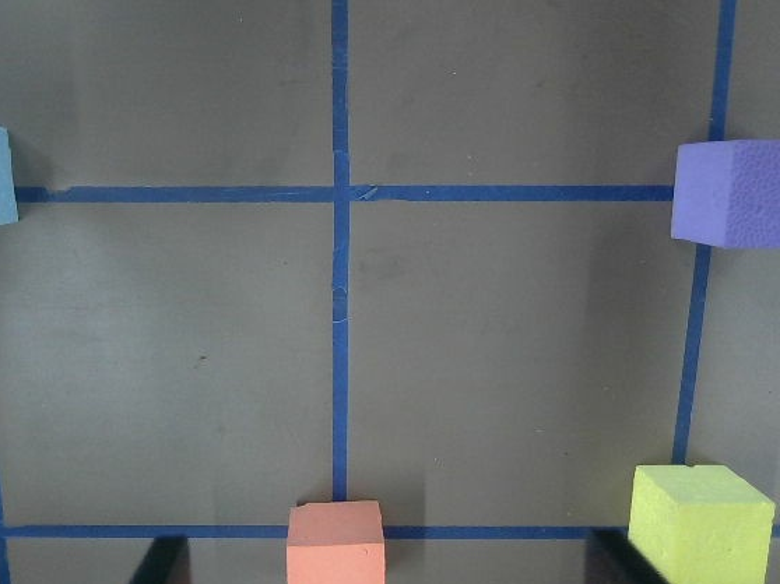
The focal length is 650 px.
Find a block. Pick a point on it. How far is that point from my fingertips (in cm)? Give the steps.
Where the fingertips would meet: at (384, 551), depth ≈ 16.0 cm
Block: at (334, 542), depth ≈ 40.4 cm
Ahead = object depth - fingertip depth = 40.4 - 16.0 = 24.4 cm
Right of the fingertips ≈ -1.5 cm
Down from the fingertips ≈ 8.6 cm
Straight-line distance = sqrt(ahead^2 + right^2 + down^2) = sqrt(24.4^2 + (-1.5)^2 + 8.6^2) = 25.9 cm
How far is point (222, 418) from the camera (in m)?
0.447
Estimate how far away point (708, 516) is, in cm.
39.4
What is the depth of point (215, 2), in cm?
39.4
